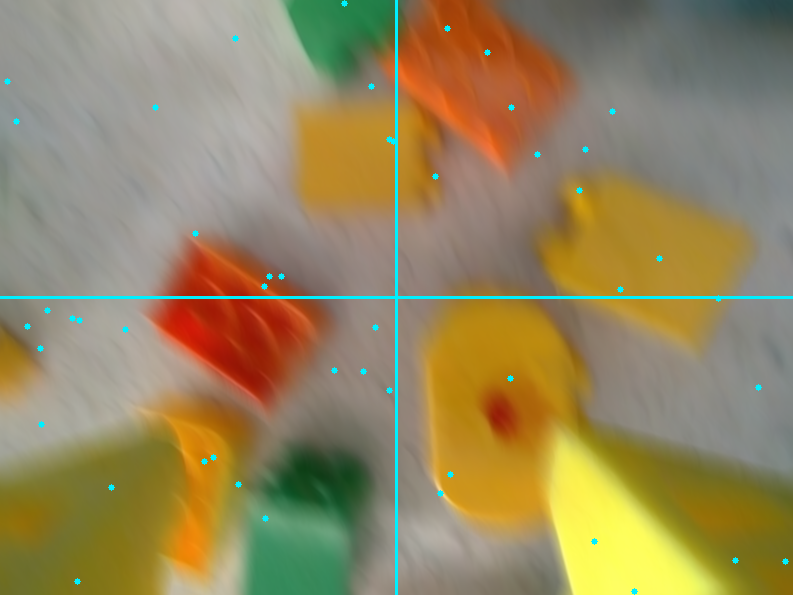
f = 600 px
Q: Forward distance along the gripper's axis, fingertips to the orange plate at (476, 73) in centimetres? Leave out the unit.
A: 10.1
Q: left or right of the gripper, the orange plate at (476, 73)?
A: right
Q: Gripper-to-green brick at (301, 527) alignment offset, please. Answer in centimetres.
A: 1.7 to the left and 8.0 down
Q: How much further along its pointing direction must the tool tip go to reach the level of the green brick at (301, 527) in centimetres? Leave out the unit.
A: 4.9
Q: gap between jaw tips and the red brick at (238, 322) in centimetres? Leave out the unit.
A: 10.0
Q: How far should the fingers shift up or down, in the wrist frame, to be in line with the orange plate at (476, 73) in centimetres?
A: 3.9 up
